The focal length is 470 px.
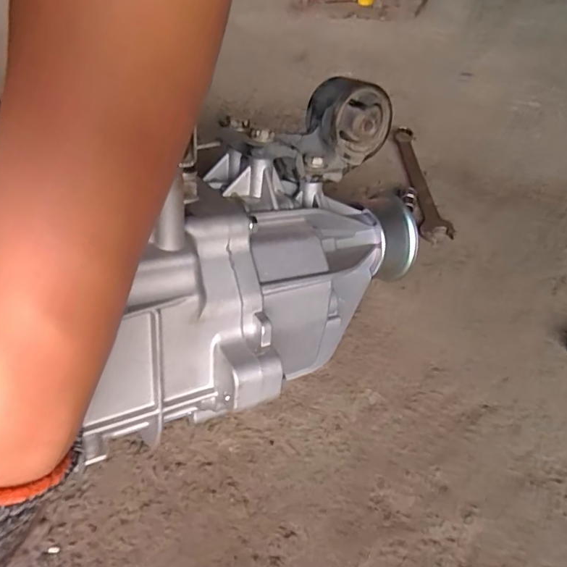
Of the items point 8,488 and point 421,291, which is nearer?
point 8,488

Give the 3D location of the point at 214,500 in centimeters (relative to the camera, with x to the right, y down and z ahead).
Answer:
(-4.9, 15.6, 34.5)

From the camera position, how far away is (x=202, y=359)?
0.301 metres

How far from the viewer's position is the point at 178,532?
1.085ft

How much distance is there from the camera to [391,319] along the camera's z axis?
0.469m

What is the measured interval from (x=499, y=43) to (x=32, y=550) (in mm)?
1264

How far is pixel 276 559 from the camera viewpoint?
1.037ft

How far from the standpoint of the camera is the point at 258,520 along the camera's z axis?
1.097 ft

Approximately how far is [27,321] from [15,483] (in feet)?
0.191

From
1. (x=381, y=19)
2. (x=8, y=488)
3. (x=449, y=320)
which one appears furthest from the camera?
(x=381, y=19)

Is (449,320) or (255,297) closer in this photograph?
(255,297)

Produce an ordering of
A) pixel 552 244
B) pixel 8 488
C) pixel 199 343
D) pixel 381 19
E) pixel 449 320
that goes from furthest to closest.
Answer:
pixel 381 19
pixel 552 244
pixel 449 320
pixel 199 343
pixel 8 488

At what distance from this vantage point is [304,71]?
97.5 cm

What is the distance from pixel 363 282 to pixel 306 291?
14.5 centimetres

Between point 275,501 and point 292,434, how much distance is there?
2.07 inches

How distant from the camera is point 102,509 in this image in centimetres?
34.5

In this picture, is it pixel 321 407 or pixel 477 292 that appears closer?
pixel 321 407

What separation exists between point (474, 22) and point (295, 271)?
1.238 meters

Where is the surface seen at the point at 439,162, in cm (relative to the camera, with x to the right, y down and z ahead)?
(23.7, -18.5, 69.3)

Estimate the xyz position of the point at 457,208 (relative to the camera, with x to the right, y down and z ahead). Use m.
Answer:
(0.228, -0.098, 0.598)

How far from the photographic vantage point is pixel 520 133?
0.756 metres

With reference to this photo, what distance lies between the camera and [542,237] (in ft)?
1.796

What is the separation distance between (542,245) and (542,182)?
0.155m
